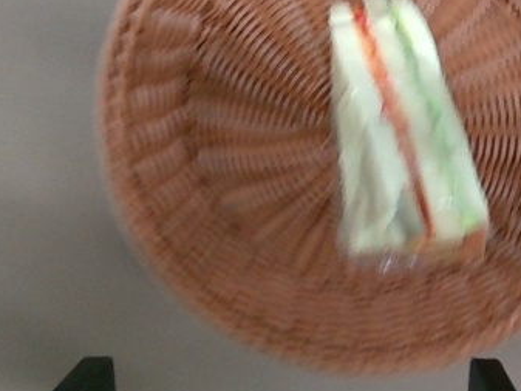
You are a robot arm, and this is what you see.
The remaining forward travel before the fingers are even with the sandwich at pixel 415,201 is 9.5 cm.
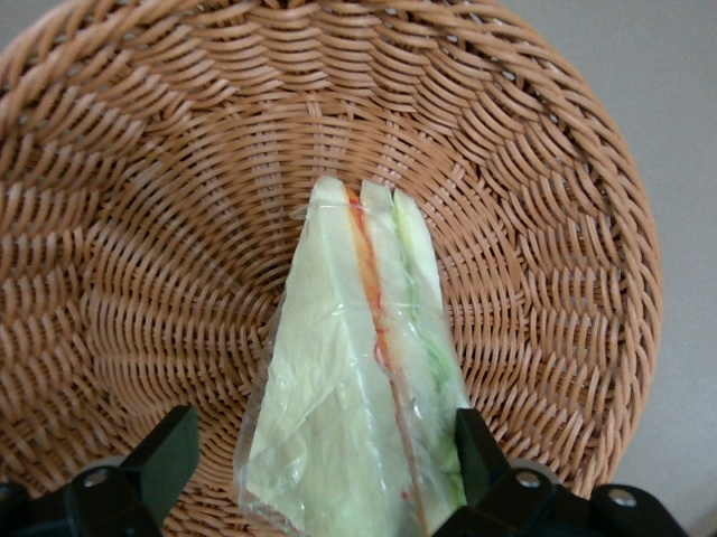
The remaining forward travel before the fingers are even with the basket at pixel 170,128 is 4.6 cm.
